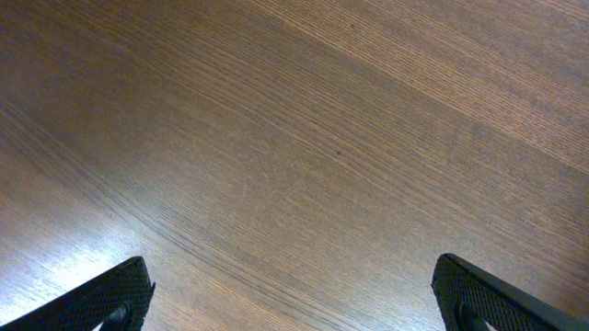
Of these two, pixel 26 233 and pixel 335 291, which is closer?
pixel 335 291

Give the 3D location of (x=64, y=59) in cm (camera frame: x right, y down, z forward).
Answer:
(-26.0, -12.1, 33.3)

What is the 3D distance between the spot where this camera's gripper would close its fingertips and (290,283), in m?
0.244

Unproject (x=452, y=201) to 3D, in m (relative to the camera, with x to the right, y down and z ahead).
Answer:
(0.157, 0.036, 0.297)

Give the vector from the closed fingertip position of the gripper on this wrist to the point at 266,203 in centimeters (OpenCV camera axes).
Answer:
(-3.0, 0.6, 22.3)

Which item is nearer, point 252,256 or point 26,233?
point 252,256

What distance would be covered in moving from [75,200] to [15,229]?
0.086 m

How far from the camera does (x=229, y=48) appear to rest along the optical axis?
1.026ft

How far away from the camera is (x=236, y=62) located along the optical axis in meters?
0.313

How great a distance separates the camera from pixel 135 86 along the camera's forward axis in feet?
1.070

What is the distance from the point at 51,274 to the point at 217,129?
0.268 metres

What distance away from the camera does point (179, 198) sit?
0.328 metres

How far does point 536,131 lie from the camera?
285 mm

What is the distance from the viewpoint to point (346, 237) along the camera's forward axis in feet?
1.021

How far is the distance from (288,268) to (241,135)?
0.151 meters

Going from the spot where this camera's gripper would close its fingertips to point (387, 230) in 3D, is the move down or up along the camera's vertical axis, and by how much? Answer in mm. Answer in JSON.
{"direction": "down", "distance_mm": 32}

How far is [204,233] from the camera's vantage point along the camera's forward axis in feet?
1.075

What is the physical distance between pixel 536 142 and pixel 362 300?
0.232 metres

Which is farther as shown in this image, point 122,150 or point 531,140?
point 122,150

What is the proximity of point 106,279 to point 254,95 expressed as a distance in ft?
0.850

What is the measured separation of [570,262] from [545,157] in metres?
0.106

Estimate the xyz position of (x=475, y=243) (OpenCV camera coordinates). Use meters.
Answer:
(0.181, 0.077, 0.297)

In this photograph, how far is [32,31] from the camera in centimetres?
33.6

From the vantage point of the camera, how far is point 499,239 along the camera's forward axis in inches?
11.61

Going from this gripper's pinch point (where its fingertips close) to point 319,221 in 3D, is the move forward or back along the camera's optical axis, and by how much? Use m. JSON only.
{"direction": "forward", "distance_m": 0.218}
